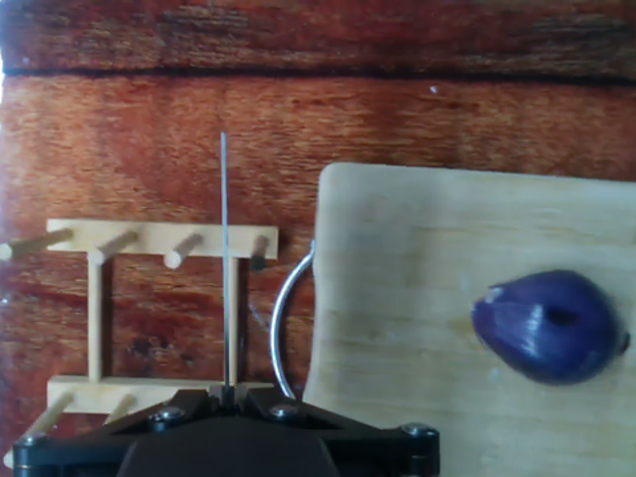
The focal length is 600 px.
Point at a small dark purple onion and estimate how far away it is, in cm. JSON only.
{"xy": [547, 325], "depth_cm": 36.3}
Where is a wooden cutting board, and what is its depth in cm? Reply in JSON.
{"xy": [433, 232], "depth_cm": 38.9}
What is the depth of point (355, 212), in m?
0.391
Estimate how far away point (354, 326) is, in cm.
39.7
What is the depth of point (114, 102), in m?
0.409
